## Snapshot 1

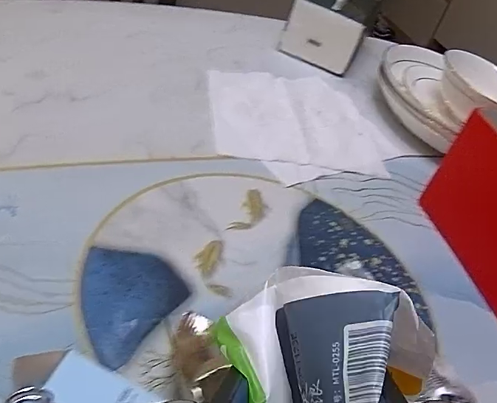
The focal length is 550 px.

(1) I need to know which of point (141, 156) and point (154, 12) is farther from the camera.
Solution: Point (154, 12), I'd say.
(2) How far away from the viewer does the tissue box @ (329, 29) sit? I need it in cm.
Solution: I'd estimate 60.8 centimetres.
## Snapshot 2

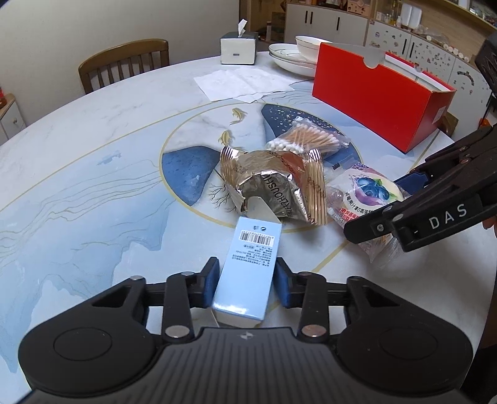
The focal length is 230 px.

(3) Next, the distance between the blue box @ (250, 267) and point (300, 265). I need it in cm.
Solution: They're about 5.8 centimetres apart.
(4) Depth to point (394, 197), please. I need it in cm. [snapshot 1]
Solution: It's about 48.6 centimetres away.
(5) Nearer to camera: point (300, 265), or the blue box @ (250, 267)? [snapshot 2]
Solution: The blue box @ (250, 267) is nearer.
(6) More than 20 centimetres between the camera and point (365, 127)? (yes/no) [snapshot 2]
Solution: yes
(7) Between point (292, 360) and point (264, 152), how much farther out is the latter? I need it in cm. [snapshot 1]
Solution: 34.5 centimetres.
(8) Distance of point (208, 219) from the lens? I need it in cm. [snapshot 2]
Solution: Around 20.1 centimetres.
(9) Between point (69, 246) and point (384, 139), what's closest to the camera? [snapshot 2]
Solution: It looks like point (69, 246) is nearer.
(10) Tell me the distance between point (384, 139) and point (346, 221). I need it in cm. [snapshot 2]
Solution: ~23.1 centimetres
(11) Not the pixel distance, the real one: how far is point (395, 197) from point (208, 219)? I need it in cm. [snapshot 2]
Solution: It's about 15.9 centimetres.
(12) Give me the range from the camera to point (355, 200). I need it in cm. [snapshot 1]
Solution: I'd say 46.6 centimetres.
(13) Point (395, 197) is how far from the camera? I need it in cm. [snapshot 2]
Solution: It's 15.8 centimetres away.
